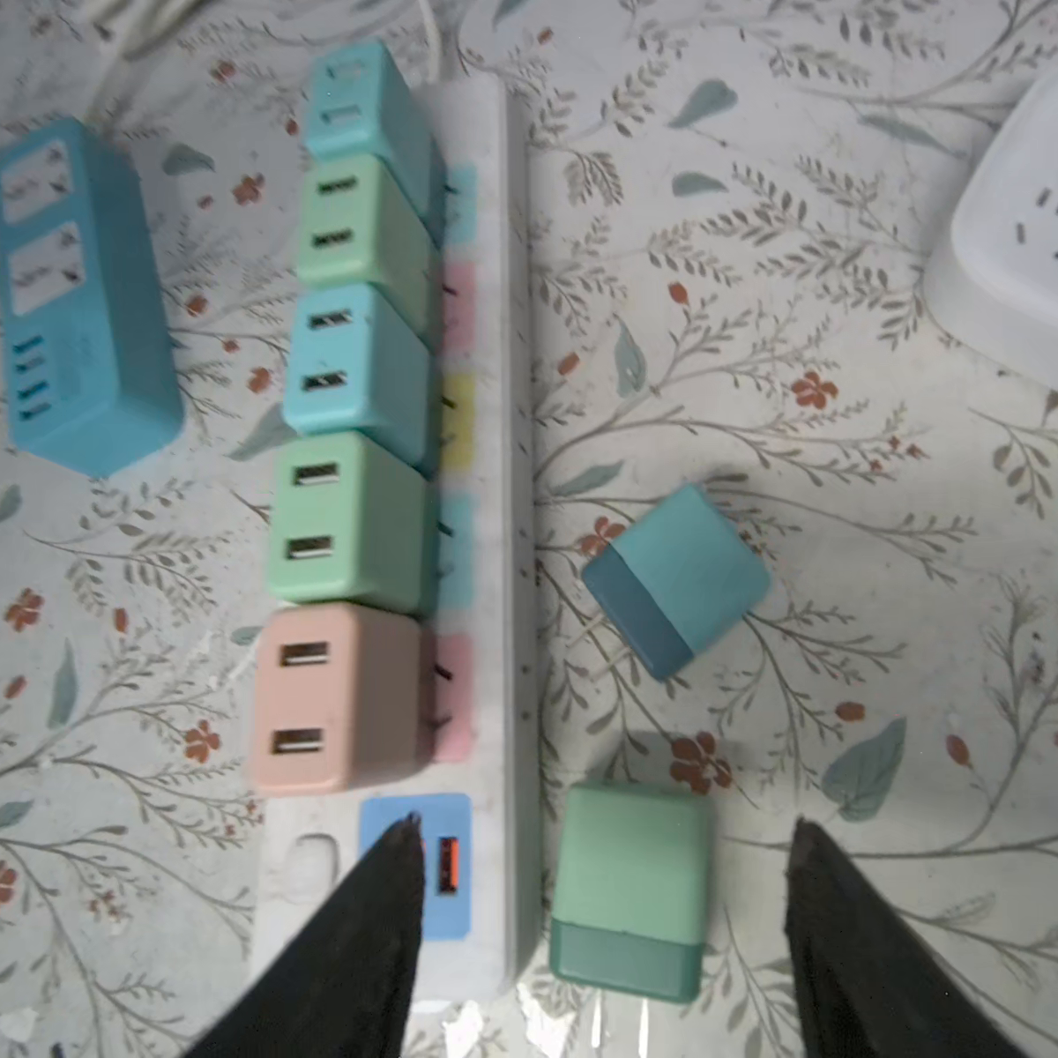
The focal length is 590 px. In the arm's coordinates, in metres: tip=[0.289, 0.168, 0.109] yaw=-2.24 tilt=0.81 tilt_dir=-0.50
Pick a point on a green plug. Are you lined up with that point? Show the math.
Green plug: pixel (629, 890)
Going straight down, the gripper lands at: (644, 800)
Gap right in the image ≈ -0.004 m
Gap up in the image ≈ -0.020 m
Image right, in the arm's axes = (cos(yaw), sin(yaw)) = (cos(-2.24), sin(-2.24)) = (-0.620, -0.784)
Image up, in the arm's axes = (-sin(yaw), cos(yaw)) = (0.784, -0.620)
Move = gap right × image right + gap up × image up = -0.004 × (-0.620, -0.784) + (-0.020) × (0.784, -0.620) = (-0.013, 0.016) m
New position = tip + move = (0.289, 0.168) + (-0.013, 0.016) = (0.276, 0.184) m
Distance to move = √((-0.013)² + 0.016²) = 0.021 m
Lined up (within 0.02 m)? 0.021 ≥ 0.02, so no
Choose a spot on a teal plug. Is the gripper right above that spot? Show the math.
Teal plug: pixel (676, 580)
Going straight down, the gripper lands at: (644, 800)
Gap right in the image ≈ 0.011 m
Gap up in the image ≈ 0.057 m
Image right, in the arm's axes = (cos(yaw), sin(yaw)) = (cos(-2.24), sin(-2.24)) = (-0.620, -0.784)
Image up, in the arm's axes = (-sin(yaw), cos(yaw)) = (0.784, -0.620)
Move = gap right × image right + gap up × image up = 0.011 × (-0.620, -0.784) + 0.057 × (0.784, -0.620) = (0.038, -0.044) m
New position = tip + move = (0.289, 0.168) + (0.038, -0.044) = (0.327, 0.124) m
Distance to move = √(0.038² + (-0.044)²) = 0.058 m
Lined up (within 0.02 m)? 0.058 ≥ 0.02, so no
